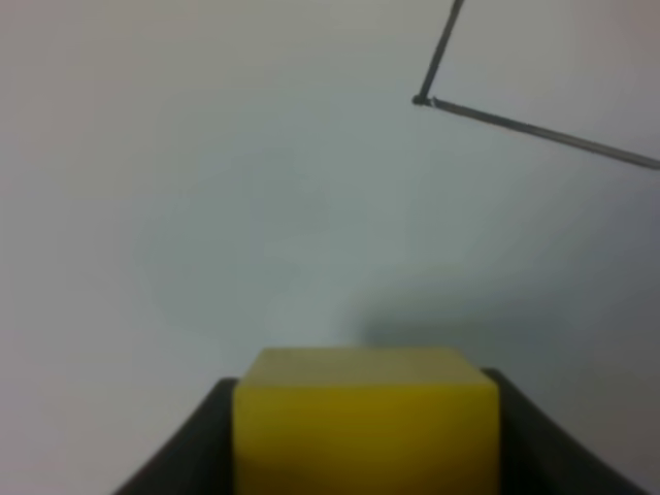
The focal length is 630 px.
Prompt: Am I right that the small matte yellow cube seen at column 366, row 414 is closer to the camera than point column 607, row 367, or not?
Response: yes

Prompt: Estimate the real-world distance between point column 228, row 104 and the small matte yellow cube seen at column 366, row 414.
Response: Looks like 133 millimetres.

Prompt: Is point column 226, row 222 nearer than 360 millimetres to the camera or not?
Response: yes

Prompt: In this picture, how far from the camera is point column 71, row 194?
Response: Approximately 210 millimetres.

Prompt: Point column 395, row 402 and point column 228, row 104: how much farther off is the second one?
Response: Roughly 106 millimetres.

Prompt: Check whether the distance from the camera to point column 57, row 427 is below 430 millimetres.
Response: yes

